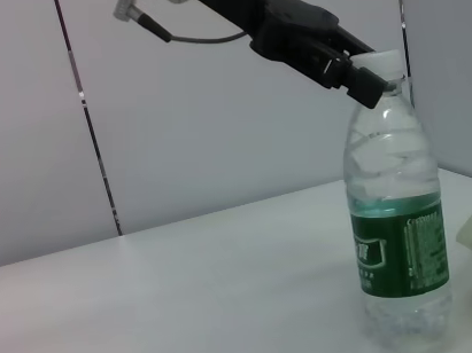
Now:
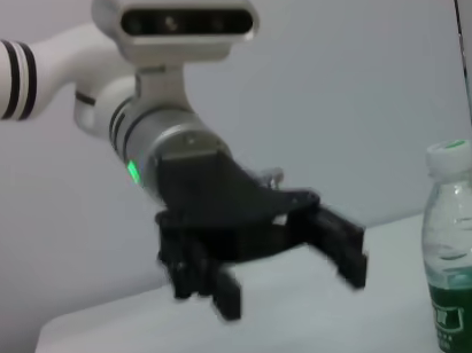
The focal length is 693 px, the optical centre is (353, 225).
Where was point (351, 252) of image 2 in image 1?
moved
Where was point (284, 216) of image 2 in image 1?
moved
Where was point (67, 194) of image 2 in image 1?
out of view
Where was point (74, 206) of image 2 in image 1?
out of view
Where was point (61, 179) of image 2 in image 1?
out of view
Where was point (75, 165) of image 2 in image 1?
out of view
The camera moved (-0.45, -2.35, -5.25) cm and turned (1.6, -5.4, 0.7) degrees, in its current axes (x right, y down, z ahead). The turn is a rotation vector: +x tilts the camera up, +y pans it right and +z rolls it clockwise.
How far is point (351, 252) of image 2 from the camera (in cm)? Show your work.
Same point in image 1: it moved, so can't triangulate
Depth ~ 39.8 cm
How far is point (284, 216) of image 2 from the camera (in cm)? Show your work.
Same point in image 1: it moved, so can't triangulate
Depth ~ 40.1 cm
